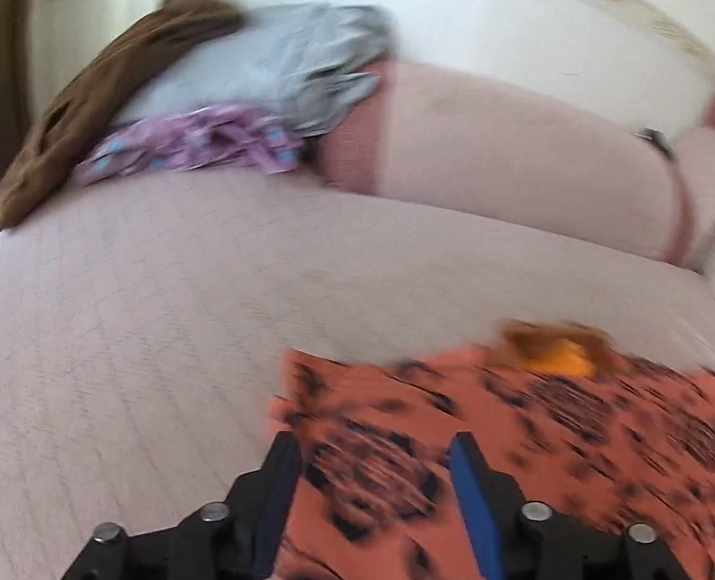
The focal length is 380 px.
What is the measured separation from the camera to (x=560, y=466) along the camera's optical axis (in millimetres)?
184

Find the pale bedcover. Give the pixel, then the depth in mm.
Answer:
(97, 352), 239 mm

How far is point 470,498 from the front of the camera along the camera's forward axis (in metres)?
0.084

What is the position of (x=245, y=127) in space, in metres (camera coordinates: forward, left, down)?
(0.516, 0.171, -0.255)

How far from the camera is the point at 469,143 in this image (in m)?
0.563

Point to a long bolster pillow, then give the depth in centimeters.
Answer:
(494, 157), 56.7 centimeters

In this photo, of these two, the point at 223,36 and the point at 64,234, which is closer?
the point at 64,234

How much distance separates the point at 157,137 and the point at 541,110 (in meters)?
0.656

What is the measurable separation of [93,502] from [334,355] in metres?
0.200

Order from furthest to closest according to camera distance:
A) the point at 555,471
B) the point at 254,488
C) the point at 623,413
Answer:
1. the point at 623,413
2. the point at 555,471
3. the point at 254,488

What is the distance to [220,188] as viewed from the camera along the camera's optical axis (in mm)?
487

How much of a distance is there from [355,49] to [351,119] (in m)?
0.173

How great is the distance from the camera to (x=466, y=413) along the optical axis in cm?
21.3

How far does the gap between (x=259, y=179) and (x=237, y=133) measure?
0.085 metres

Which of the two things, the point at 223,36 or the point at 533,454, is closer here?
the point at 533,454

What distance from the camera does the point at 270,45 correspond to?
1.821ft

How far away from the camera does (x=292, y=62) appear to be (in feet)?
1.740

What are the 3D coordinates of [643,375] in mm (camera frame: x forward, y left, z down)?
(263, -267, 70)

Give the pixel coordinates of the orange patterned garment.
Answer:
[556,443]

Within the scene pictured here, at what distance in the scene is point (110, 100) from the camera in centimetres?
46.5
